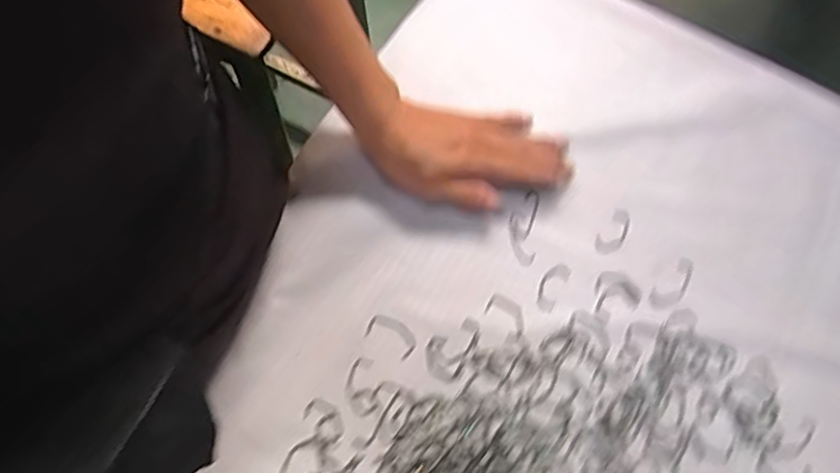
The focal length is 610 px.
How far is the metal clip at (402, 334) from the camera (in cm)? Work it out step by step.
Endpoints: (369, 320), (414, 349)
Actual span ≈ 3.9 cm
Apparent span = √((414 - 369)² + (349 - 320)²) = 54 px
Depth = focal length · actual span / apparent span = 610 · 3.9 / 54 = 44.1 cm
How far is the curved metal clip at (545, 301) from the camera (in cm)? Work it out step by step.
Endpoints: (562, 264), (539, 308)
Actual span ≈ 3.8 cm
Apparent span = √((562 - 539)² + (308 - 264)²) = 50 px
Depth = focal length · actual span / apparent span = 610 · 3.8 / 50 = 46.4 cm
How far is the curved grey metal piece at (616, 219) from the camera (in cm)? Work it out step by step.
Endpoints: (628, 212), (598, 252)
Actual span ≈ 3.9 cm
Apparent span = √((628 - 598)² + (252 - 212)²) = 50 px
Depth = focal length · actual span / apparent span = 610 · 3.9 / 50 = 47.6 cm
